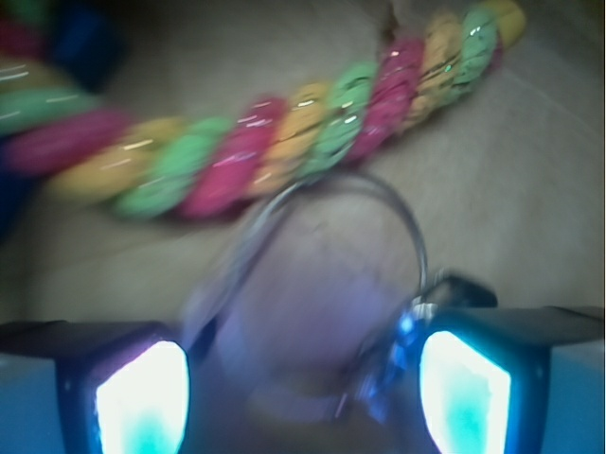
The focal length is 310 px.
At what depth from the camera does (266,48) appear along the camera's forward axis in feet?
0.24

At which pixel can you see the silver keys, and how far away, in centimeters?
(423, 310), 7.3 centimeters

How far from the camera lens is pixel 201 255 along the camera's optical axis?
0.244 ft

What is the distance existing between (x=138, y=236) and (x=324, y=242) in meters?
0.04

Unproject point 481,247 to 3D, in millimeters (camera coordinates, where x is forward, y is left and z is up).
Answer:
(75, -47, -4)

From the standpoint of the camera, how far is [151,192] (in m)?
0.06

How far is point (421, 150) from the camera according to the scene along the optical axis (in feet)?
0.25

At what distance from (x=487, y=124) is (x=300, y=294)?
6.3 centimetres

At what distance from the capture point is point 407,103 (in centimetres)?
6.0

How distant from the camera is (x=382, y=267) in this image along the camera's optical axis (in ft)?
0.25

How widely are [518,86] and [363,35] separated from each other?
42 millimetres

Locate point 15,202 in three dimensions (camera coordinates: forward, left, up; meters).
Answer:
(0.073, 0.069, 0.007)

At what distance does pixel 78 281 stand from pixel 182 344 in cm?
3.1

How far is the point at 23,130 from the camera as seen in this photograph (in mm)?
52

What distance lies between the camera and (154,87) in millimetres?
75
